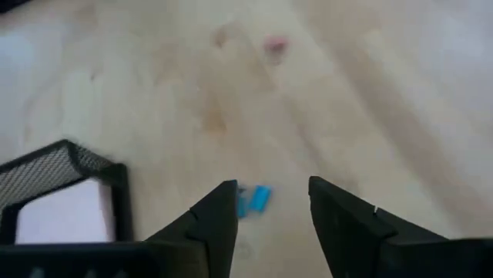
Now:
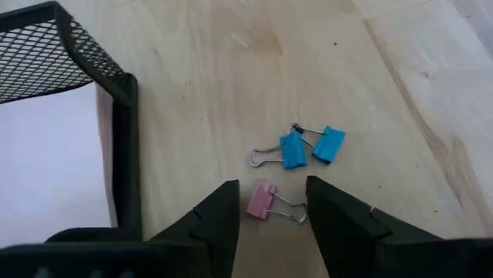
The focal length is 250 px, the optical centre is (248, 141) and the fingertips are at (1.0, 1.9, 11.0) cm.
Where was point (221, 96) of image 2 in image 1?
[186, 169]
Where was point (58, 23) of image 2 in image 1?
[68, 148]
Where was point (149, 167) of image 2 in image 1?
[140, 229]
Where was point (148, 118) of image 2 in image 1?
[137, 192]
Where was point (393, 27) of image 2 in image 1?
[304, 99]
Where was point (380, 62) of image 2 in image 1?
[296, 127]
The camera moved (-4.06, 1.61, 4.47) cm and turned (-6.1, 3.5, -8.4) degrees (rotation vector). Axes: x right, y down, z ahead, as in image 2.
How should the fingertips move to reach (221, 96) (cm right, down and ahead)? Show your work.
In image 1: (186, 169)
Lens distortion: small
With the camera's turn undone = (186, 169) rotated by (6.1, -3.5, 8.4) degrees = (168, 132)
Shift in x = 168 - 221 = -53 px
Pixels from centre = 168 - 248 = -80 px
Depth = (focal length × move right - pixels from centre × move ahead) / shift = (250 × (-4.06) - (-80) × 4.47) / (-53) = (-1015 - (-357.6)) / (-53) = -657.4 / (-53) = 12.4 cm
Right of the camera = (x - centre x) × depth / focal length = (221 - 248) × 12.4 / 250 = -1.3 cm
Down from the camera = (y - centre y) × depth / focal length = (96 - 141) × 12.4 / 250 = -2.2 cm
From the fingertips = (right, down, depth) - fingertips = (-1.3, -2.2, 12.4) - (1.0, 1.9, 11.0) = (-2.3, -4.1, 1.4) cm
If I closed now, would that point be between the fingertips? no
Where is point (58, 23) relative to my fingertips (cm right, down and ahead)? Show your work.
In image 1: (68, 148)
Lens distortion: small
With the camera's turn undone = (68, 148) rotated by (6.1, -3.5, 8.4) degrees = (45, 92)
Shift in y = 92 - 23 = 69 px
Pixels from centre = 92 - 141 = -49 px
Depth = (focal length × move down - pixels from centre × move ahead) / shift = (250 × 1.61 - (-49) × 4.47) / 69 = (402.5 - (-219.03)) / 69 = 621.53 / 69 = 9.0 cm
Right of the camera = (x - centre x) × depth / focal length = (58 - 248) × 9.0 / 250 = -6.8 cm
Down from the camera = (y - centre y) × depth / focal length = (23 - 141) × 9.0 / 250 = -4.2 cm
From the fingertips = (right, down, depth) - fingertips = (-6.8, -4.2, 9.0) - (1.0, 1.9, 11.0) = (-7.8, -6.1, -2.0) cm
If I closed now, would that point be between the fingertips? no
